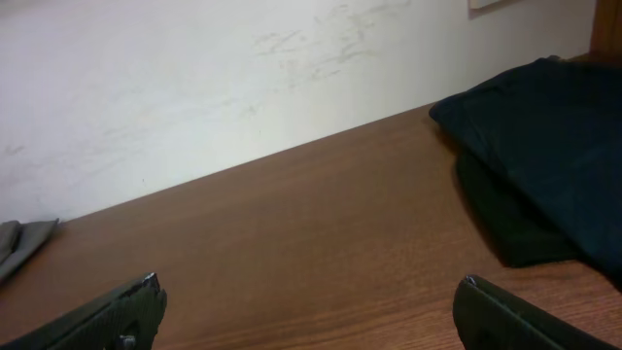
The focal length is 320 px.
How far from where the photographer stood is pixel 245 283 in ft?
1.14

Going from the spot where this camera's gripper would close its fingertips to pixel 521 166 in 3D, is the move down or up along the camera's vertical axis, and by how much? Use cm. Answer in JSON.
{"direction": "up", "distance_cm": 4.2}

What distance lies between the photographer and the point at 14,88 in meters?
0.55

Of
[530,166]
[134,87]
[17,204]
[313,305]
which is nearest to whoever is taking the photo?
[313,305]

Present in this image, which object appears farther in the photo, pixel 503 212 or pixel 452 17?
pixel 452 17

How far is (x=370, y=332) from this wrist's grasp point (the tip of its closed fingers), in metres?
0.20

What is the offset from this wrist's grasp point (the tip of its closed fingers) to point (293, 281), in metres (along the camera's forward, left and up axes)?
(0.235, 0.015, -0.078)

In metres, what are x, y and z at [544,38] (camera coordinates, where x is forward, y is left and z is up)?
(0.576, -0.437, 0.250)

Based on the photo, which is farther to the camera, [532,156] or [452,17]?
[452,17]

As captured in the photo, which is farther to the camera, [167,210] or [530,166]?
[167,210]

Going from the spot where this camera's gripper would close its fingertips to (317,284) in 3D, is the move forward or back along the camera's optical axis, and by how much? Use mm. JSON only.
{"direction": "forward", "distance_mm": 221}

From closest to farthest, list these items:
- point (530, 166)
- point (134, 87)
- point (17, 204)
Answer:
point (530, 166) → point (134, 87) → point (17, 204)

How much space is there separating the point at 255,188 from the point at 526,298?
0.40 m

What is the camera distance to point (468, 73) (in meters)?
0.59

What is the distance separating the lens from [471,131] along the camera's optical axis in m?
0.42

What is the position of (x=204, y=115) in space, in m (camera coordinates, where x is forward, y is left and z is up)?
(0.592, 0.195, 0.110)

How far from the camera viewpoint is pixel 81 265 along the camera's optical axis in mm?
492

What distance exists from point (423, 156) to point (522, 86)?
189 mm

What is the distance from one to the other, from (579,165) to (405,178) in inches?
7.07

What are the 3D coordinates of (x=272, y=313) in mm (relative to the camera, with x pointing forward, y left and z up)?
(303, 34, -135)

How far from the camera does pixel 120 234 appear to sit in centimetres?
54.0

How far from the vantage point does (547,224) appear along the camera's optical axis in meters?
0.28

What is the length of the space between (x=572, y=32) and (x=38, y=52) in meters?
0.94

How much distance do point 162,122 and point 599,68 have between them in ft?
2.29

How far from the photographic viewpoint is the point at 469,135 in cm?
40.9

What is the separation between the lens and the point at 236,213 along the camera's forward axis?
481 millimetres

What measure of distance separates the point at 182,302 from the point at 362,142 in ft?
1.21
